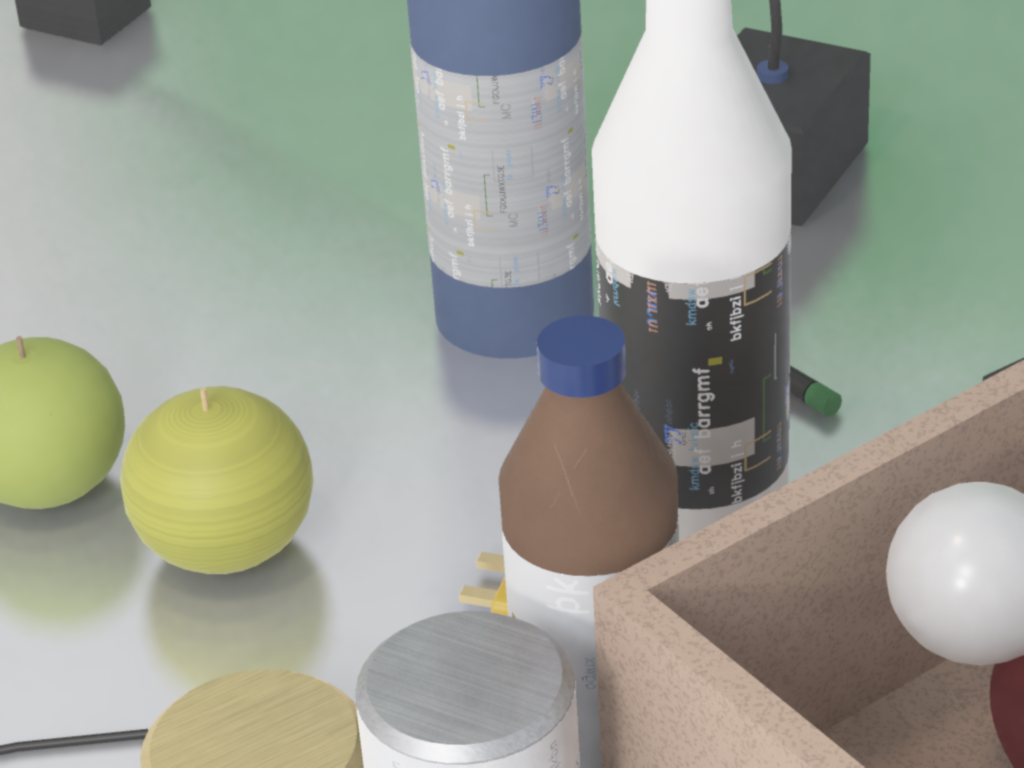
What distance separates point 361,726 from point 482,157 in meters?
0.351

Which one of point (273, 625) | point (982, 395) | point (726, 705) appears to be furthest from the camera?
point (273, 625)

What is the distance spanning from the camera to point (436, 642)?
0.880 meters

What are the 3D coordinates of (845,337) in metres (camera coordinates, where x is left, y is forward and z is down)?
(-0.155, 1.200, -0.022)

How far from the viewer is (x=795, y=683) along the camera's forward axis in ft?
3.151

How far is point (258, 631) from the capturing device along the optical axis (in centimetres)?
105.7

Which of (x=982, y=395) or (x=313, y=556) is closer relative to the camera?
(x=982, y=395)

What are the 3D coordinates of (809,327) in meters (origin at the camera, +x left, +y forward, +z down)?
(-0.139, 1.208, -0.026)

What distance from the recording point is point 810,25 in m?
1.443

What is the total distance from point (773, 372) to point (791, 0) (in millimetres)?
501

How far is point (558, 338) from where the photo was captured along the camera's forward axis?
87.7cm

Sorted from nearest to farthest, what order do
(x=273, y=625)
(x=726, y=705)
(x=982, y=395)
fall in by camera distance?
(x=726, y=705) → (x=982, y=395) → (x=273, y=625)

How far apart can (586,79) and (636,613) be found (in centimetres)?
58.9

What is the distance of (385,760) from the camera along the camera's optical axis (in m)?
0.854

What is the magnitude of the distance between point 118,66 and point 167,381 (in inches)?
12.23

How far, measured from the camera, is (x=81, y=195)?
1.340 m

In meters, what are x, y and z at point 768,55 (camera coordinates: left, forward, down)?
(-0.130, 1.304, -0.166)

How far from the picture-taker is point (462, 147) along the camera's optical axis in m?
1.138

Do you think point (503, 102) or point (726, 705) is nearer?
point (726, 705)

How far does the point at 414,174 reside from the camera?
1.338m

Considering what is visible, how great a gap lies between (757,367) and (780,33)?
0.309 meters

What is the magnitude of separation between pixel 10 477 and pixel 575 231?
0.914ft

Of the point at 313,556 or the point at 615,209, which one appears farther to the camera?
the point at 313,556
